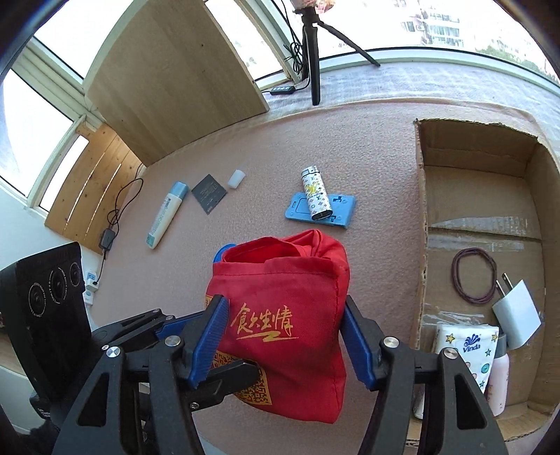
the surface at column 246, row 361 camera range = 101 millimetres
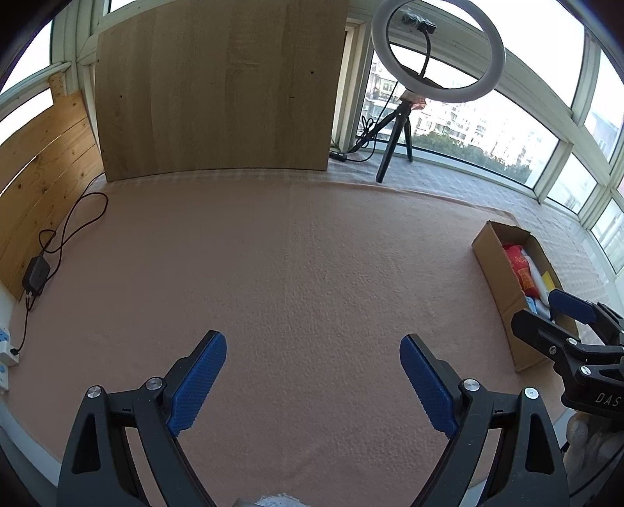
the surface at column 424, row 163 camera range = 591 millimetres
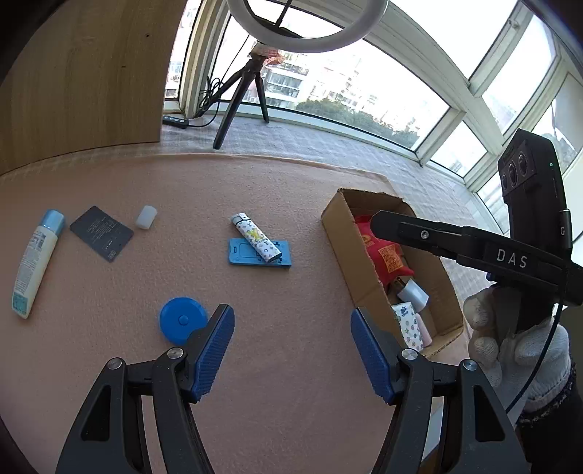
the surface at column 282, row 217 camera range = 331 millimetres
